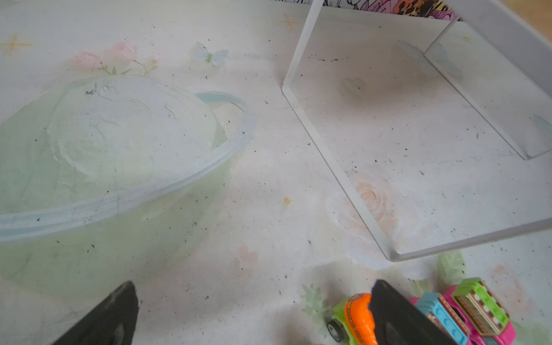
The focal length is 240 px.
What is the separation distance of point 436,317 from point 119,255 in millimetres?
231

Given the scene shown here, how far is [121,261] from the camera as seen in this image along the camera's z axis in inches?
6.48

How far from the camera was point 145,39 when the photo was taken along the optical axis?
260 mm

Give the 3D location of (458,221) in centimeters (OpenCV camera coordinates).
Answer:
(19.3, 4.8, 27.3)

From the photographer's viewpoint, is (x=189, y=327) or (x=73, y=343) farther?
(x=189, y=327)

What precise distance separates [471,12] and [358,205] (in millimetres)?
162

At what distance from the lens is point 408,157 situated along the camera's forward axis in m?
0.294

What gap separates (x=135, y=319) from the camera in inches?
3.57

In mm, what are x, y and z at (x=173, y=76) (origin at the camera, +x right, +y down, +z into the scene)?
(-114, -99, 248)

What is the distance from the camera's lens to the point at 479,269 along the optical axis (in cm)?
25.3

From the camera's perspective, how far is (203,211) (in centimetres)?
19.7

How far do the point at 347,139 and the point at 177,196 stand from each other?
19.4 cm

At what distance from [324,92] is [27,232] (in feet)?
1.021

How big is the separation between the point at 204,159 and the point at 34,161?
134 mm

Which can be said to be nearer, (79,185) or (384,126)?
(79,185)

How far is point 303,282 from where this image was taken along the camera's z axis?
0.197m

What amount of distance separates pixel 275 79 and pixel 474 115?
30.3cm

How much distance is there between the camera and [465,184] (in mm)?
301

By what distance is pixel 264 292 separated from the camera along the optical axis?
7.28 inches

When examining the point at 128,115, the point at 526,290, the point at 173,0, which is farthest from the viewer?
the point at 173,0

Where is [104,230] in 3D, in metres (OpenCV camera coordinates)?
(-0.130, 0.040, 0.169)

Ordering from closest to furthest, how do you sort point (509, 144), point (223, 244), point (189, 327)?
point (189, 327)
point (223, 244)
point (509, 144)
